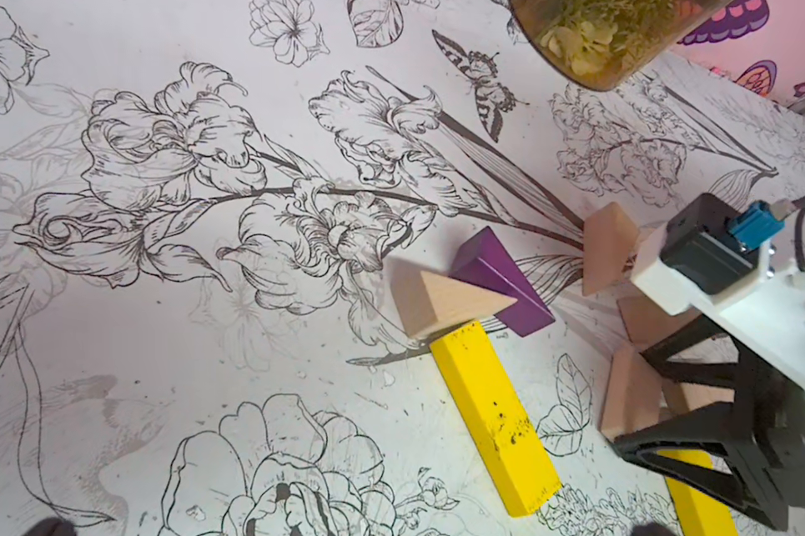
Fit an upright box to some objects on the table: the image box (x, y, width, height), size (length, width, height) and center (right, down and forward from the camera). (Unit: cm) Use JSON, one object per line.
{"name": "yellow rectangular block", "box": [430, 323, 131, 195], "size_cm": [8.9, 3.1, 1.5], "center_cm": [4.6, 7.2, 30.6]}

